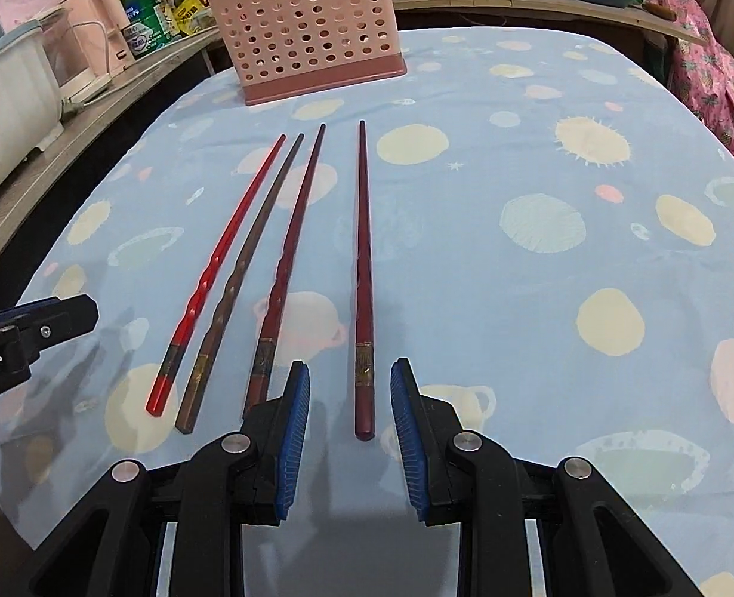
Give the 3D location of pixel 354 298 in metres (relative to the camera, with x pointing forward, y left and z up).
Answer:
(0.177, 0.006, 0.000)

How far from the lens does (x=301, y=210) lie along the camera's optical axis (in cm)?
22.2

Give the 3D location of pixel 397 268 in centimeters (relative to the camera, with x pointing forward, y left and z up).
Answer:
(18.3, -1.5, 1.5)

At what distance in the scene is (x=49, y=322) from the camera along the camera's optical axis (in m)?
0.115

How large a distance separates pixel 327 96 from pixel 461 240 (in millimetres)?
239

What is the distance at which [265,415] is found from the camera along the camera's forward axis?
0.093 m

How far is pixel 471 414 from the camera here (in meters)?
0.134

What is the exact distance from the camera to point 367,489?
4.88 inches

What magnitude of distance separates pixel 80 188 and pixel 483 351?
48.5 centimetres

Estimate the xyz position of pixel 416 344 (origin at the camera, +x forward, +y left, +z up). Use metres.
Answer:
(0.156, -0.021, -0.019)

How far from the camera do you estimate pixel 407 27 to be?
56.9 centimetres

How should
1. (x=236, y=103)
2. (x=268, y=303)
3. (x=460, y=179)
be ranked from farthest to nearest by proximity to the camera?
(x=236, y=103) → (x=460, y=179) → (x=268, y=303)

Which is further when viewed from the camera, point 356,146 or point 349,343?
point 356,146

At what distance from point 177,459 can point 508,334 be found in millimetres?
157

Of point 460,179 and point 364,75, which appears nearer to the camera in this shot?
point 460,179

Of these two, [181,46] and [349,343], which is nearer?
[349,343]

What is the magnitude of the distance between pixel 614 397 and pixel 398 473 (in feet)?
0.301

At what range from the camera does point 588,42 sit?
0.366 meters

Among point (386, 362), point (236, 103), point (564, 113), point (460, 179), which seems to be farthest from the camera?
point (236, 103)

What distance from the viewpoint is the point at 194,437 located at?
146 millimetres

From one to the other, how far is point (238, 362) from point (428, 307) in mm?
92

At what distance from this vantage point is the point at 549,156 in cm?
21.5

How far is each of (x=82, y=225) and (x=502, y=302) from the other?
1.252 feet
